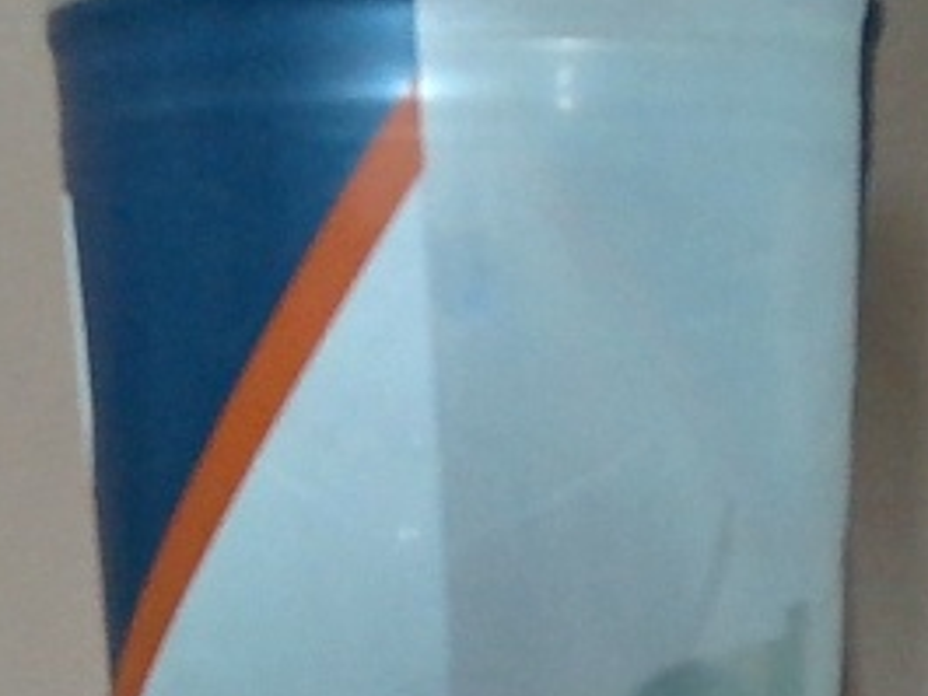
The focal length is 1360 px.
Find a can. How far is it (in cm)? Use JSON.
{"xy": [460, 120], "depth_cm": 8.9}
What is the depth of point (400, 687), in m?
0.096
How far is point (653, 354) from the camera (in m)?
0.095
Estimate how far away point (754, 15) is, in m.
0.094
